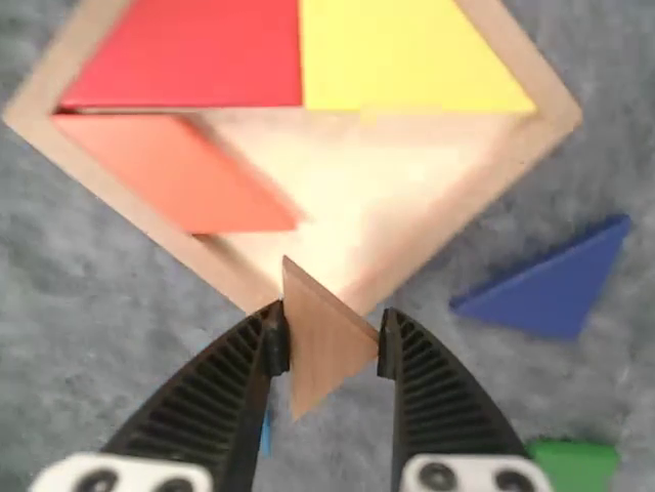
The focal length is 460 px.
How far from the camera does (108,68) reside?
13.6cm

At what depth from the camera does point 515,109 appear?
0.147 meters

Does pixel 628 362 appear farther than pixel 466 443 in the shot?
Yes

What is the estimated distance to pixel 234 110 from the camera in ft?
0.485

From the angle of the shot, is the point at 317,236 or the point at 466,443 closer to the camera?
the point at 466,443

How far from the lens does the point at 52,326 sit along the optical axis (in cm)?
17.4

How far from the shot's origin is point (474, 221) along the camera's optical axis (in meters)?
0.167

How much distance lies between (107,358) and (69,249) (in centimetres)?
4.6

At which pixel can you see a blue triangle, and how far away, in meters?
(554,292), 0.168 meters

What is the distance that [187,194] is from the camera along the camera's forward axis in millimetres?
149

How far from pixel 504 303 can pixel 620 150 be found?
0.215 feet

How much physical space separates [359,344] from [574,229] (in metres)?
0.099

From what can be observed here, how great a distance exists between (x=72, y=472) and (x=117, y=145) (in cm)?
9.9

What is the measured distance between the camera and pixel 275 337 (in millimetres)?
115

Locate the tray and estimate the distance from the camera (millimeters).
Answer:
[554,118], 147 millimeters

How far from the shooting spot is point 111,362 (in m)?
0.181

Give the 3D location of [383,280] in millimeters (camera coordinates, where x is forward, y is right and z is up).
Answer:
(168, 22, -14)

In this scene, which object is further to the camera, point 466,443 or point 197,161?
point 197,161

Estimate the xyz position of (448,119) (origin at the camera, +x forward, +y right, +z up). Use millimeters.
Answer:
(153, 41, 40)

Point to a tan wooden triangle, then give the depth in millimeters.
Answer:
(321, 354), 125 millimeters
